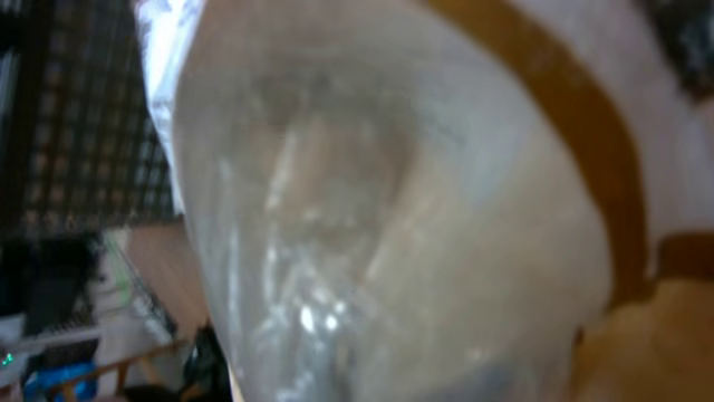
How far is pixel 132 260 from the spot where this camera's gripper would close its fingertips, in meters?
0.896

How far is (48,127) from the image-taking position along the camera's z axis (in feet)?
1.407

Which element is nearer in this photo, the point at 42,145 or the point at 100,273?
the point at 42,145

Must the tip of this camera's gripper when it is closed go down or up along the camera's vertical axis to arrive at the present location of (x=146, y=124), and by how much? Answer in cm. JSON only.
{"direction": "up", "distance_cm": 14.1}

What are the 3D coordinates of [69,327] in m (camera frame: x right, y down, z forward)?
(-2.574, 1.164, 3.246)

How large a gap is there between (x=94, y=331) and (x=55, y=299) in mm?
799

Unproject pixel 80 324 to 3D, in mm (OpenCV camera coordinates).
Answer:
(-2490, 1141, 3269)

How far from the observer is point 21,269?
3.087 m

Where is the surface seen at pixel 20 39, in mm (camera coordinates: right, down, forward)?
(-361, -173, 390)

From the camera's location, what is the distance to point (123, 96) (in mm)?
479

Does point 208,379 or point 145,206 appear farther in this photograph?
point 145,206

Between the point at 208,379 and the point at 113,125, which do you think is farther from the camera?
the point at 208,379

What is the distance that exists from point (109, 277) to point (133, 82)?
3.348m

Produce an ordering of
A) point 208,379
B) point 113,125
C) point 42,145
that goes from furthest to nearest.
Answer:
point 208,379 > point 113,125 > point 42,145

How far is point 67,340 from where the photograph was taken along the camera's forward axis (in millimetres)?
2717

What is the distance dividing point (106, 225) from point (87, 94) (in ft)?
0.598

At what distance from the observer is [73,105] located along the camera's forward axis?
1.444 ft

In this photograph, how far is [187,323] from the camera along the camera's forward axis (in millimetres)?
636

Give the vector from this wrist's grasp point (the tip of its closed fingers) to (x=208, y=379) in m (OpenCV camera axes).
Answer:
(-0.207, 0.221, 0.417)

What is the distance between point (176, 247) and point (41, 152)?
0.991 ft

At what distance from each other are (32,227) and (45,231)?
0.015 meters

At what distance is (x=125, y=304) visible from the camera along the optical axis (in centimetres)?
289.1

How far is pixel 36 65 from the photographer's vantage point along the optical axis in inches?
15.93

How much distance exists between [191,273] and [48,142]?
0.992 ft

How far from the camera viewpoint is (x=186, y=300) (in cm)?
64.7

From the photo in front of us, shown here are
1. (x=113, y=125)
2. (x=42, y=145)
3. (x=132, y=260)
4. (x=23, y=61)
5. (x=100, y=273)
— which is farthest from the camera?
(x=100, y=273)
